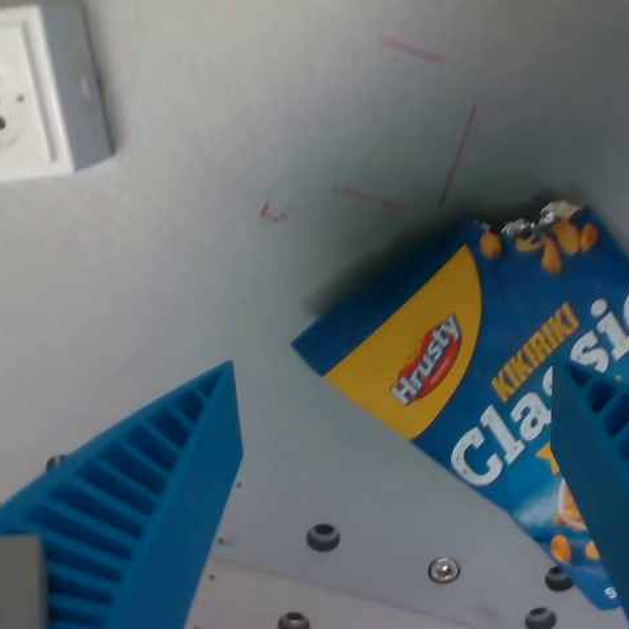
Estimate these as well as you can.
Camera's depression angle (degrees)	69°
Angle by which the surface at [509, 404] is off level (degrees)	4°
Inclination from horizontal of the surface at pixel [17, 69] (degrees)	20°
